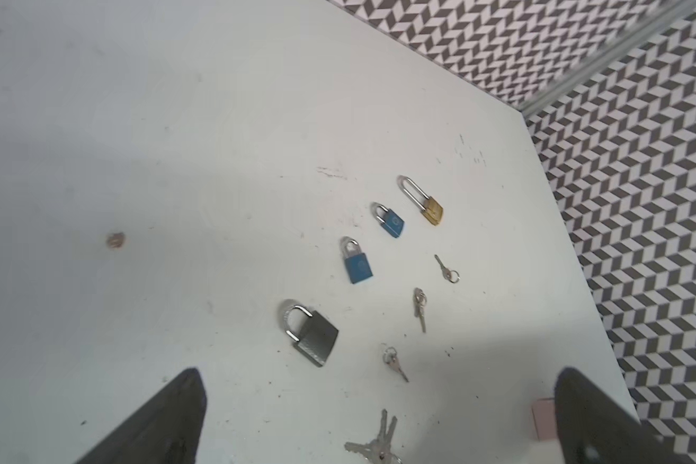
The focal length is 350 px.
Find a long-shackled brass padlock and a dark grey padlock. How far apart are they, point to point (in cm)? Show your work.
Long-shackled brass padlock: at (431, 208), depth ~ 46.5 cm
Dark grey padlock: at (318, 333), depth ~ 29.6 cm
Gap across the image ~ 15.0 cm
Depth gap = 46.5 - 29.6 = 16.9 cm
Distance = sqrt(gap across the image**2 + depth gap**2) = sqrt(15.0**2 + 16.9**2) = 22.6 cm
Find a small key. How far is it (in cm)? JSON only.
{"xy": [420, 296], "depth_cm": 40.1}
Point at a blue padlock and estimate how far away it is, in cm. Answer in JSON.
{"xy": [357, 265], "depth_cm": 35.3}
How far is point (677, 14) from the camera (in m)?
0.688
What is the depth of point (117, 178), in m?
0.258
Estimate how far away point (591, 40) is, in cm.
73.6
